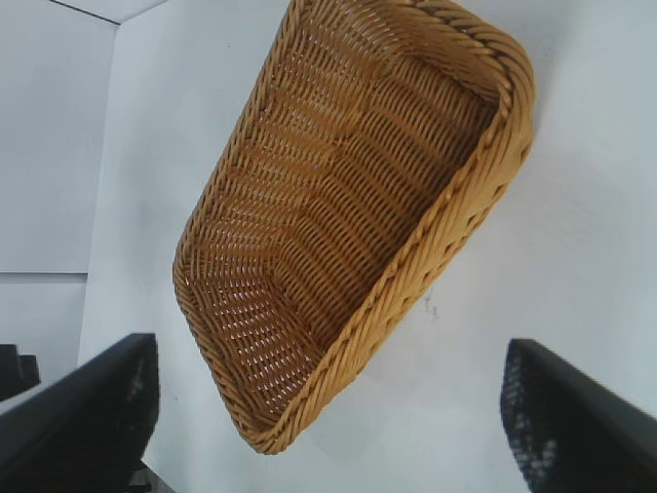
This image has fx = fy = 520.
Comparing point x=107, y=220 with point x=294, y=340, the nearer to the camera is point x=294, y=340.
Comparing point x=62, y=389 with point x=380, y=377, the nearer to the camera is point x=62, y=389.
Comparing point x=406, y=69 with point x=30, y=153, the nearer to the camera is point x=406, y=69.
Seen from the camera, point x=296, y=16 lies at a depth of 33.6 centimetres.
